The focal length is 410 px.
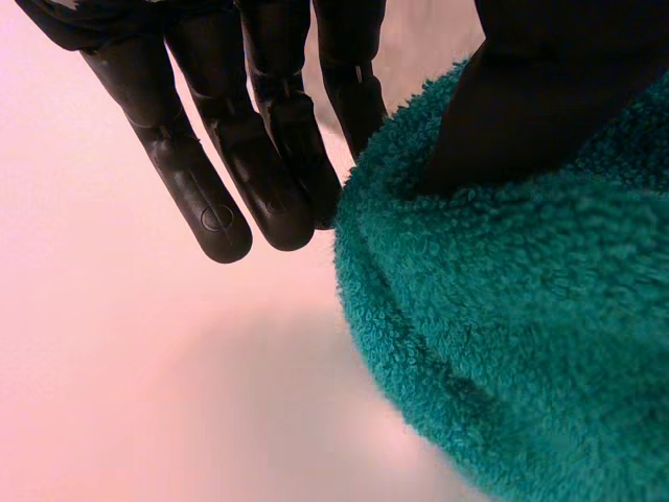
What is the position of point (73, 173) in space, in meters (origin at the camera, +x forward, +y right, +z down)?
(0.394, -0.253, -0.079)

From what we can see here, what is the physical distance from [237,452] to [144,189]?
0.842 feet

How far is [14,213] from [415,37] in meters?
0.448

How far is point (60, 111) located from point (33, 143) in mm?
41

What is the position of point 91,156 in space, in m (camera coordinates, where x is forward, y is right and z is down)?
(0.400, -0.240, -0.097)

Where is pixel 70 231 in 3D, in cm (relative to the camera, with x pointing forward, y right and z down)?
(37.9, -24.7, -2.1)

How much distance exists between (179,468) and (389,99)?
441 mm

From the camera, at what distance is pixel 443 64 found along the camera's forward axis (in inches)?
18.31

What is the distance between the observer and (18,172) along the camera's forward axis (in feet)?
1.270

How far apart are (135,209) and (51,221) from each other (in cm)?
7.5

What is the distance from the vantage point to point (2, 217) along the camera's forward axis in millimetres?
374

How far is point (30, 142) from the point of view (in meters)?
0.396

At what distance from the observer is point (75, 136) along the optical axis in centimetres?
40.2

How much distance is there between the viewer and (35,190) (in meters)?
0.384

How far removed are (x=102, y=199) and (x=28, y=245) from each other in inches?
2.95

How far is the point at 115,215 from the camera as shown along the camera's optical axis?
388mm

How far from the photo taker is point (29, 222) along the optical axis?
1.235 ft

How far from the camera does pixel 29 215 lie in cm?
37.8
